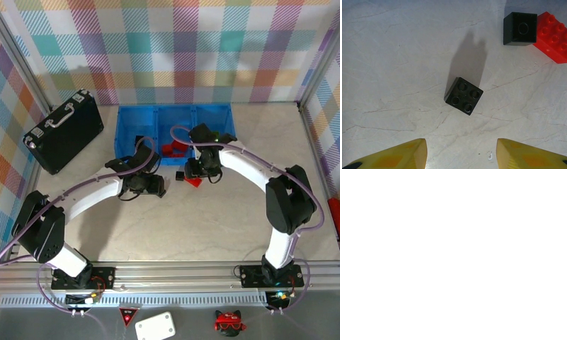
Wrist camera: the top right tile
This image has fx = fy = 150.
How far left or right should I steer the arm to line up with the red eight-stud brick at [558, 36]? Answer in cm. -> right 11.6 cm
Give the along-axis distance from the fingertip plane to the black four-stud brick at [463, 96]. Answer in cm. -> 7.1 cm
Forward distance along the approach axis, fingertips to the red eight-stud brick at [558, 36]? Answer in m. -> 0.116 m
